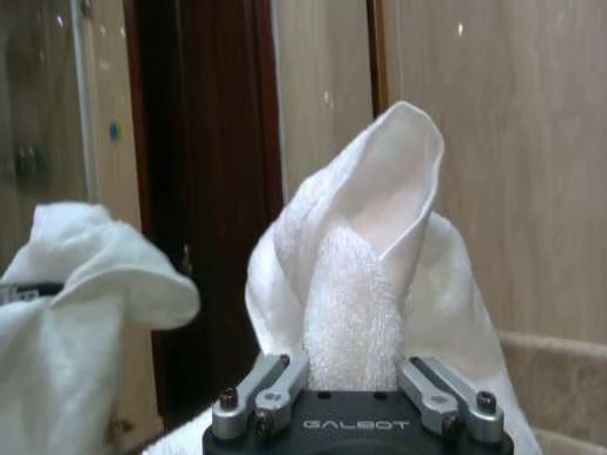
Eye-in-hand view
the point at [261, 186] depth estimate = 4 ft.
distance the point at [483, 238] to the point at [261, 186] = 2 ft.
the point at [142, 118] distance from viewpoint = 5 ft.
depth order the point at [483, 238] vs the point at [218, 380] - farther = The point at [218, 380].
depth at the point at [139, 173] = 5 ft.
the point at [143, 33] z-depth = 5 ft.
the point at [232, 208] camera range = 4 ft.
